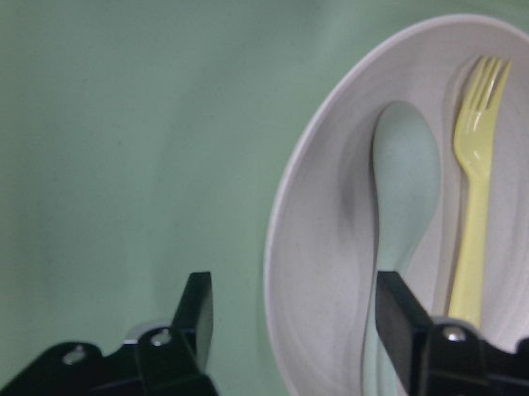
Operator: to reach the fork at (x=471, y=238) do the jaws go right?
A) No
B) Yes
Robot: B
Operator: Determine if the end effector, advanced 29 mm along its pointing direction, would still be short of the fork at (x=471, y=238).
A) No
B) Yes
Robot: B
